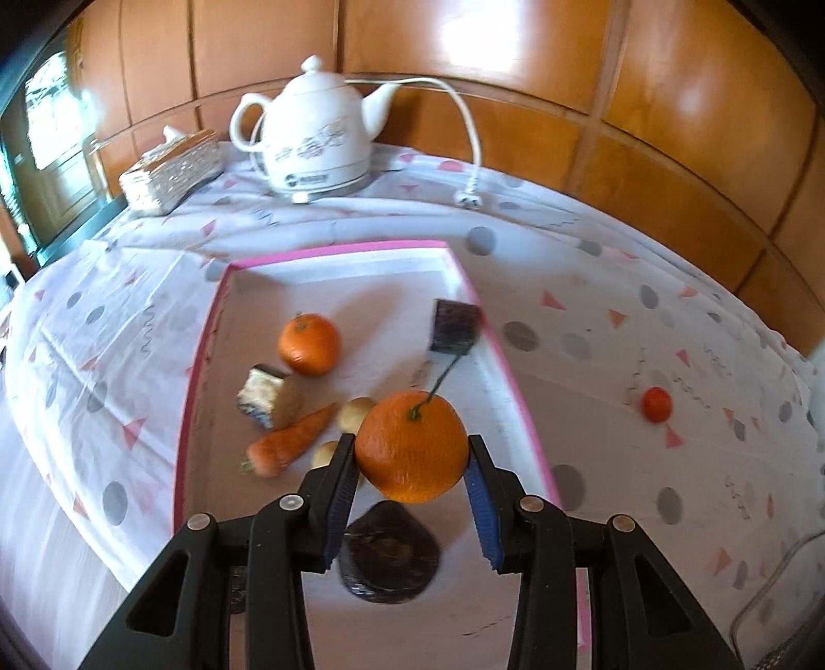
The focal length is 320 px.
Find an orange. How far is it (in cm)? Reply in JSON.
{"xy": [411, 454], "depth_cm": 9.5}
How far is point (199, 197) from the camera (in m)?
0.380
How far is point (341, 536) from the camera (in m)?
0.077
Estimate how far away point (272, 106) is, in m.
0.275
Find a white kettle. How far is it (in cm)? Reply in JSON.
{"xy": [319, 129], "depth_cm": 28.6}
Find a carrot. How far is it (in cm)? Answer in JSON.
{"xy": [270, 454], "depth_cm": 14.6}
